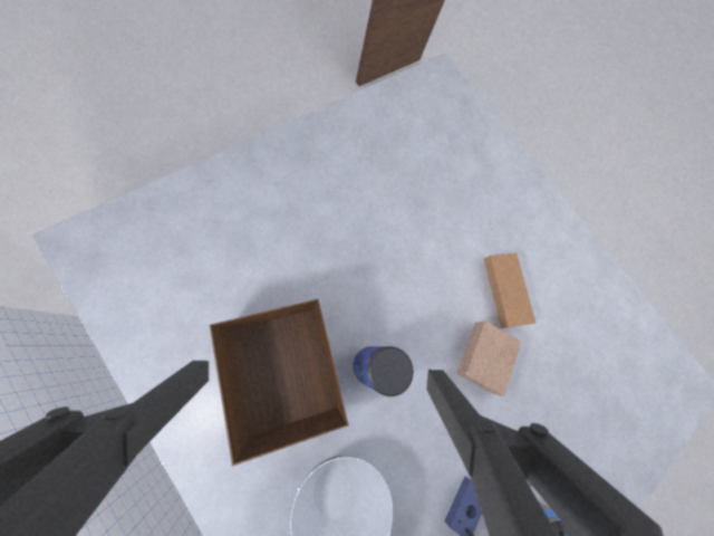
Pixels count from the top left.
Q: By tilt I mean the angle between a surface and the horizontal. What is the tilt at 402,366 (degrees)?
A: 0 degrees
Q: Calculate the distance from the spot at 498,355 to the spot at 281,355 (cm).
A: 38.0cm
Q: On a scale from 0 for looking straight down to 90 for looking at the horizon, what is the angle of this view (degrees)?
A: 18 degrees
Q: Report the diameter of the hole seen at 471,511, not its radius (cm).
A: 1.9cm
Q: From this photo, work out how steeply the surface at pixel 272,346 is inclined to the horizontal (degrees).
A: 0 degrees
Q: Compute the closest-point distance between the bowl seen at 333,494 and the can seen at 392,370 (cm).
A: 9.1cm
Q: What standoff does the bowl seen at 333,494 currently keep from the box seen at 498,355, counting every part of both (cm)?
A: 20.9cm
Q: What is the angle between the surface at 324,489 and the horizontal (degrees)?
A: 0 degrees
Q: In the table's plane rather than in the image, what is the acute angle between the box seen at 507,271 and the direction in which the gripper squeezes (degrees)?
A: 79 degrees
